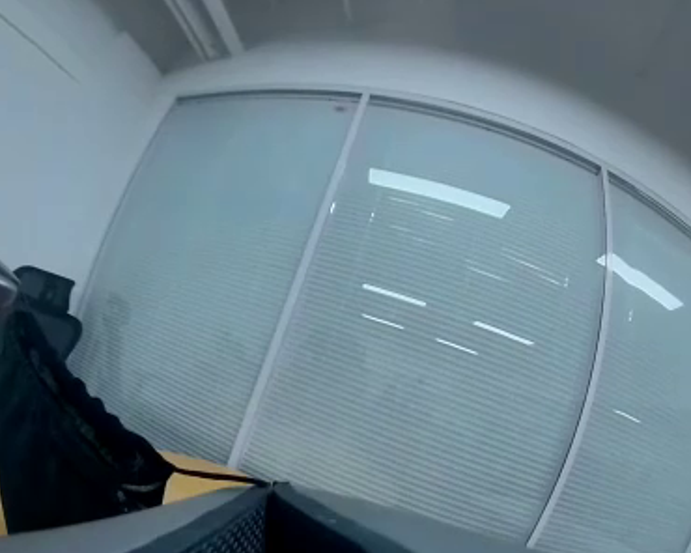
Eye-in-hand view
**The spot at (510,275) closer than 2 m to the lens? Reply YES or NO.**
YES

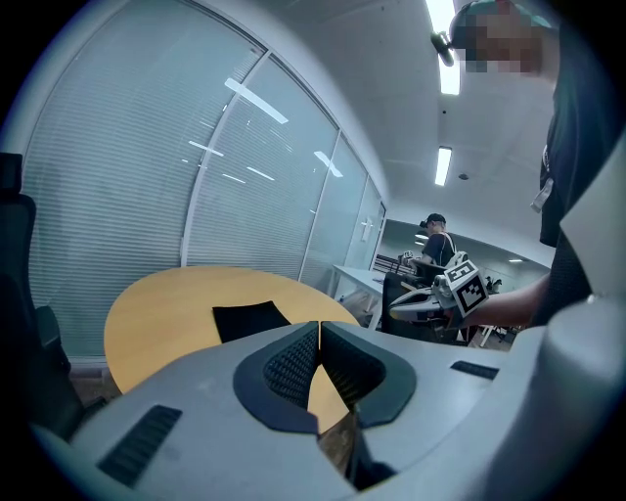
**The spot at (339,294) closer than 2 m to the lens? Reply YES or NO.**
NO

